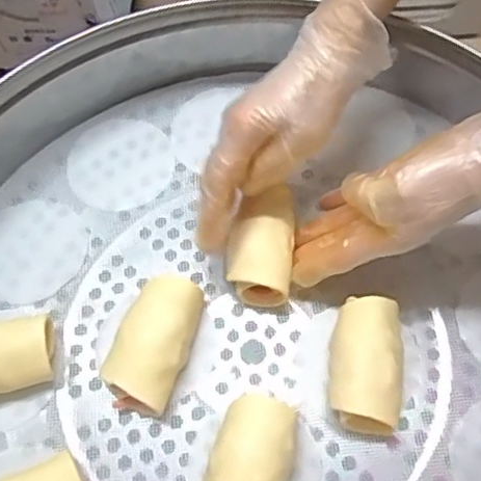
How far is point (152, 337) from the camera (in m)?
0.417
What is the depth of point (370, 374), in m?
0.401
